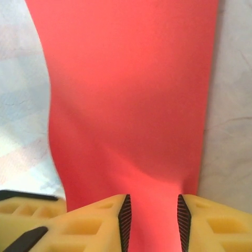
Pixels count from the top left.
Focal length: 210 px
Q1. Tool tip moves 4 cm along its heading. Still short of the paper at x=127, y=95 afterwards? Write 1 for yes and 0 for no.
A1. 0

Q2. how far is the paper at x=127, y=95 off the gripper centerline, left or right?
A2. Left: 0.5 in.

